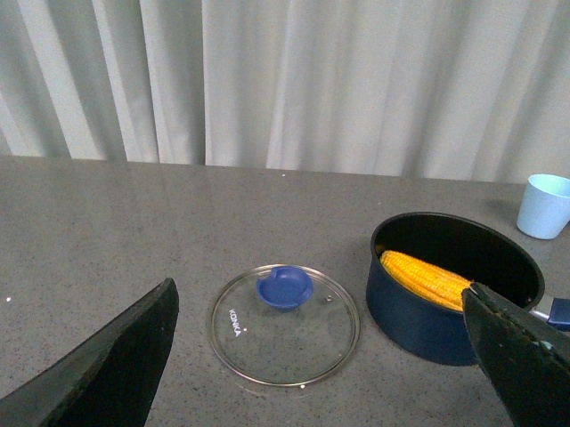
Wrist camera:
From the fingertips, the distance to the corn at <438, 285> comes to 28 cm.
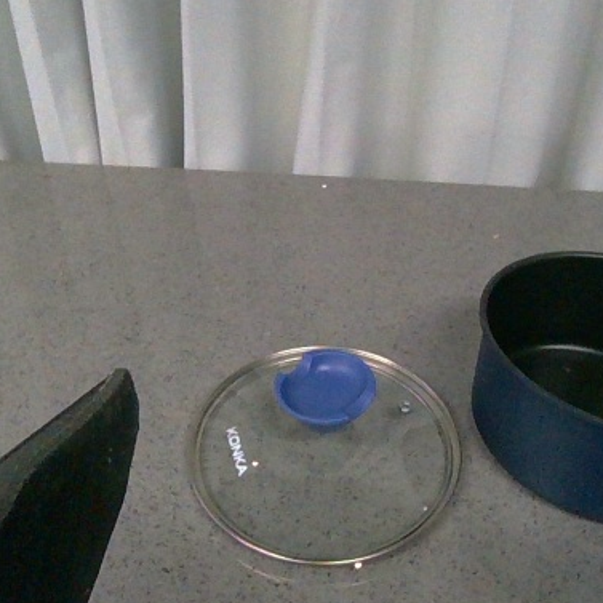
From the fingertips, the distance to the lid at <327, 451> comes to 31 cm.
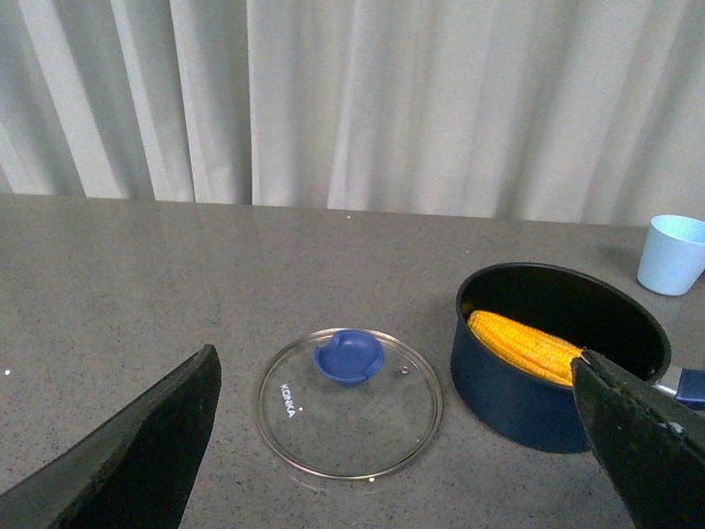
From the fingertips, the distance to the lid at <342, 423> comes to 30 cm.
